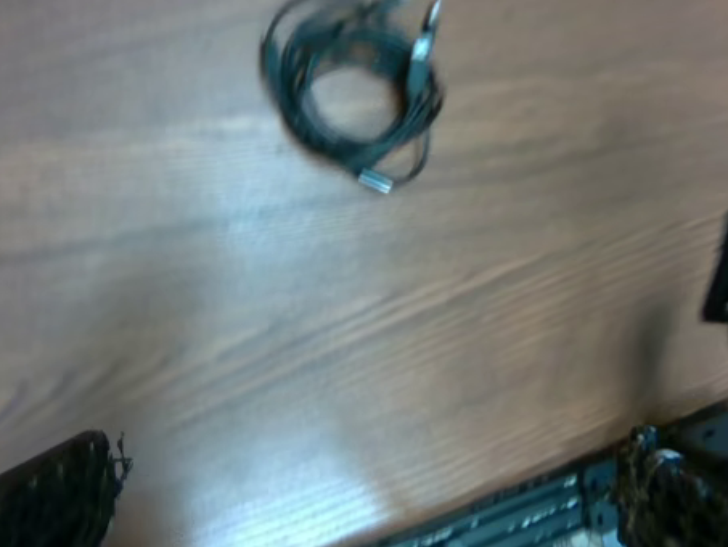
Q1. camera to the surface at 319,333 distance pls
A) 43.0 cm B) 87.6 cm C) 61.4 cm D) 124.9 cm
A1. A

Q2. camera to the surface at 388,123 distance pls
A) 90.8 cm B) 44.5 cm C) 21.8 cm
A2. B

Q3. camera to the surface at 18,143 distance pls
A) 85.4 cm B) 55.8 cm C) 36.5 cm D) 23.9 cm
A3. C

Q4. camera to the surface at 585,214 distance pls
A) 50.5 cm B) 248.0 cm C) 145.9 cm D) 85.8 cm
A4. A

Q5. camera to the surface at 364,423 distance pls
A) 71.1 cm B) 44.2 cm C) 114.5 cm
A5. B

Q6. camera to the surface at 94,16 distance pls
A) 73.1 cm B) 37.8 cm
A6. B

